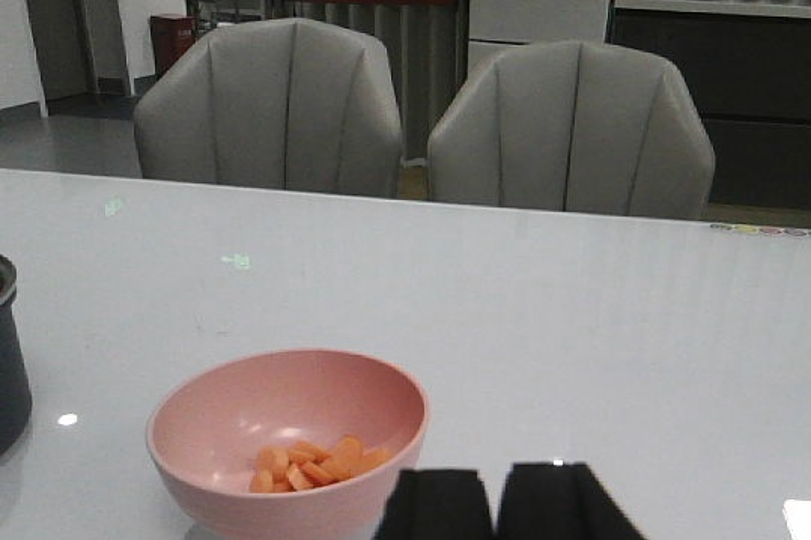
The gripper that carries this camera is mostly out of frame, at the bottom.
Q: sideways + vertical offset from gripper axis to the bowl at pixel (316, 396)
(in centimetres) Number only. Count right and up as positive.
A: (-9.7, -12.0)
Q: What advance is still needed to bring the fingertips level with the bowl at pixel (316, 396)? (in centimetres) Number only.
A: 28.4
